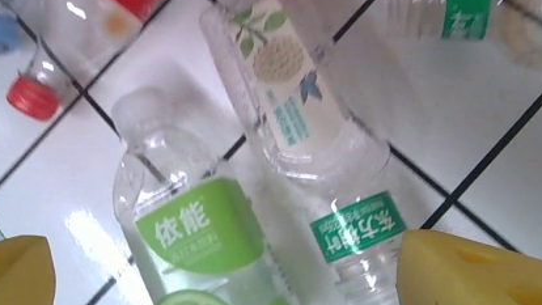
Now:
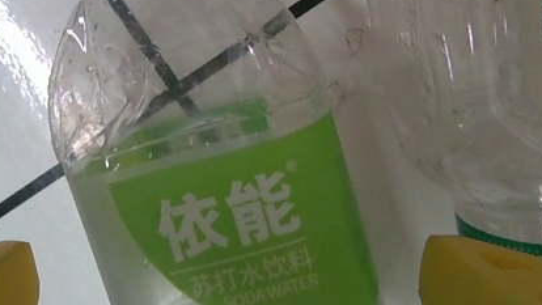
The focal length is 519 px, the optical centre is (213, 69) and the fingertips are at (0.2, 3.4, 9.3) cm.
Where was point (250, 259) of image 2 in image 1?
[192, 241]
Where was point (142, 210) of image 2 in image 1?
[148, 229]
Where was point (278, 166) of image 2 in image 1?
[196, 198]
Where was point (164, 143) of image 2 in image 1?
[154, 201]
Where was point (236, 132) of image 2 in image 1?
[180, 189]
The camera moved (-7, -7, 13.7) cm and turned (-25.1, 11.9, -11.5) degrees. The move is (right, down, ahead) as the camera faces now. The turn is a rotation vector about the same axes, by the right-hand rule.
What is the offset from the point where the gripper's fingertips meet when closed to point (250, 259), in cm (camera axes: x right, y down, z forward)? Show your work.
Same point in image 1: (192, 241)
Lens distortion: small
Corrected for the turn = (192, 241) rotated by (25.1, -11.9, 11.5) degrees = (73, -9)
Shift in y = -9 - 259 = -268 px
Pixels from centre = -9 - 69 = -78 px
Depth = (focal length · move down - pixels from centre · move ahead) / shift = (519 · (-7) - (-78) · 13.7) / (-268) = (-3633 - (-1068.6)) / (-268) = -2564.4 / (-268) = 9.6 cm
Right of the camera = (x - centre x) · depth / focal length = (250 - 213) · 9.6 / 519 = 0.7 cm
Down from the camera = (y - centre y) · depth / focal length = (259 - 69) · 9.6 / 519 = 3.5 cm
Offset = (right, down, depth) - fingertips = (0.7, 3.5, 9.6) - (0.2, 3.4, 9.3) = (0.5, 0.1, 0.3) cm
If I closed now, would that point be between the fingertips? yes
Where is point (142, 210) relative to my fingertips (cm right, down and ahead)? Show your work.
Same point in image 1: (148, 229)
Lens distortion: small
Corrected for the turn = (148, 229) rotated by (25.1, -11.9, 11.5) degrees = (28, -29)
Shift in y = -29 - 210 = -239 px
Pixels from centre = -29 - 69 = -98 px
Depth = (focal length · move down - pixels from centre · move ahead) / shift = (519 · (-7) - (-98) · 13.7) / (-239) = (-3633 - (-1342.6)) / (-239) = -2290.4 / (-239) = 9.6 cm
Right of the camera = (x - centre x) · depth / focal length = (142 - 213) · 9.6 / 519 = -1.3 cm
Down from the camera = (y - centre y) · depth / focal length = (210 - 69) · 9.6 / 519 = 2.6 cm
Offset = (right, down, depth) - fingertips = (-1.3, 2.6, 9.6) - (0.2, 3.4, 9.3) = (-1.5, -0.8, 0.3) cm
If I closed now, would that point be between the fingertips? maybe
